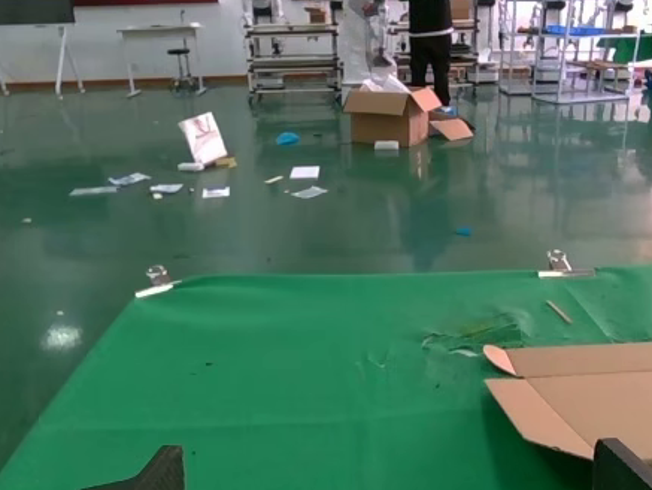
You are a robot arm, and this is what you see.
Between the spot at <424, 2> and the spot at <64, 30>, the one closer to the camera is the spot at <424, 2>.
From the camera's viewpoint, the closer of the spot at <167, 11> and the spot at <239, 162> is the spot at <239, 162>.
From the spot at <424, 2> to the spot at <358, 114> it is 1.16m.
